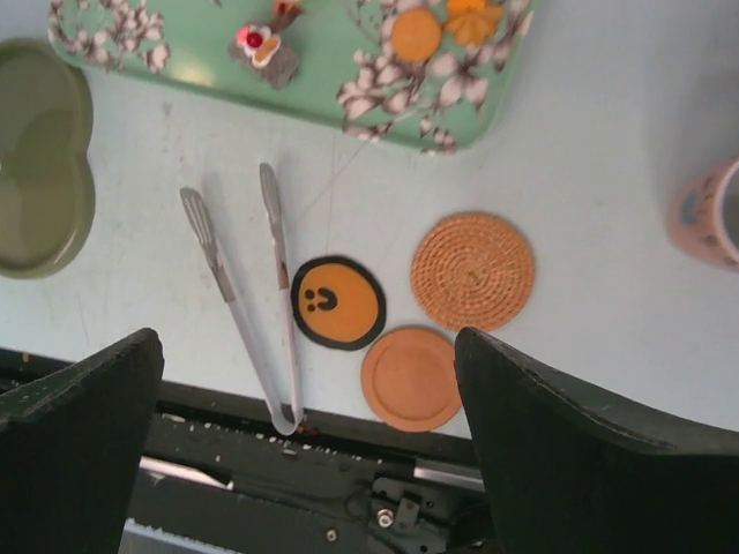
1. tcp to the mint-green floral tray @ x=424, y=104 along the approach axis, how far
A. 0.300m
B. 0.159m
A
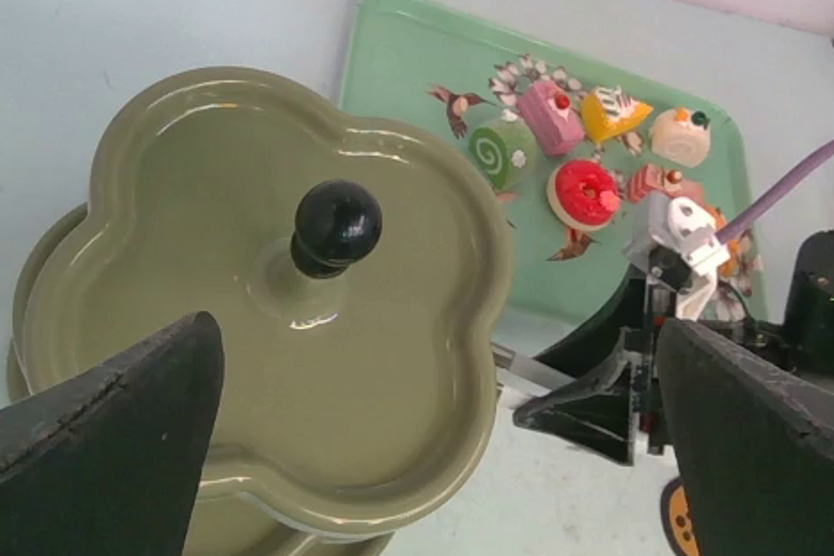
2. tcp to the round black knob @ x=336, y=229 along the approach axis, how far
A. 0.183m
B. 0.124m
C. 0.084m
C
